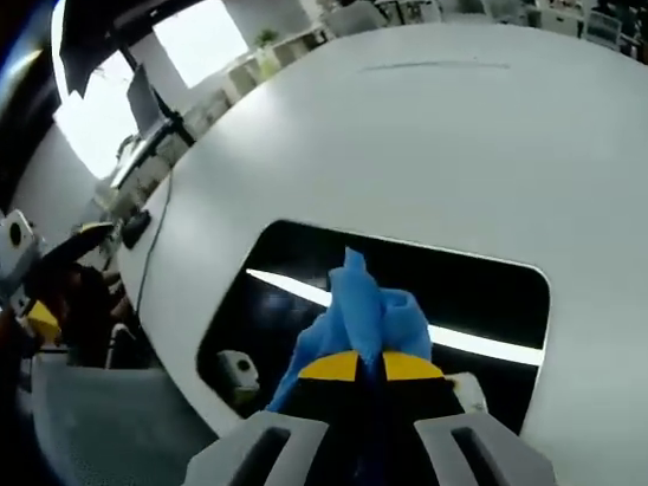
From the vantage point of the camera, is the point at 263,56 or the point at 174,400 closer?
the point at 174,400

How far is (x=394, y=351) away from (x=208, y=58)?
4.89 metres

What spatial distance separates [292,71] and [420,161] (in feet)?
2.30

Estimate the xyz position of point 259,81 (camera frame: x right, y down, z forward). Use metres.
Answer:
(-1.190, -2.724, 3.512)

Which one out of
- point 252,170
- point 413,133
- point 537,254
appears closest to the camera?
point 537,254

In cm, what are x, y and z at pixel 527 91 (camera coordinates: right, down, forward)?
(26.4, -20.7, 20.3)

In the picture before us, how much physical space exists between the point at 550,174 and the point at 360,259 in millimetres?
178

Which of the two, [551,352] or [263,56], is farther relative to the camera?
[263,56]

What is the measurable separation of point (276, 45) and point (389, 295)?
14.363 feet

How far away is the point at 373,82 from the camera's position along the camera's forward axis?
35.8 centimetres

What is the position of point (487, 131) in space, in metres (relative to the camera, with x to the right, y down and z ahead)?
(0.159, -0.112, 0.191)

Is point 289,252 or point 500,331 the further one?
point 289,252

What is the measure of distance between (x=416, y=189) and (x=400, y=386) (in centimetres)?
15.4

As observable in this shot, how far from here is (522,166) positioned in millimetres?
154

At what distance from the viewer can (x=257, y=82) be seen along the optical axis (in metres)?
3.55

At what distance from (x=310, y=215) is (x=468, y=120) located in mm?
196

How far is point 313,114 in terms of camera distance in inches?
14.03

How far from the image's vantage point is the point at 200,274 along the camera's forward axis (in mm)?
247

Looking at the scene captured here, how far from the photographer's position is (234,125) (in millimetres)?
520

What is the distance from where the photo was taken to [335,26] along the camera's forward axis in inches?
59.51

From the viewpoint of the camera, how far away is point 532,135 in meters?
0.17

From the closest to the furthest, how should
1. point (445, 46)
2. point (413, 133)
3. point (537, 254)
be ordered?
point (537, 254)
point (413, 133)
point (445, 46)

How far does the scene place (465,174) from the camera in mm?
175
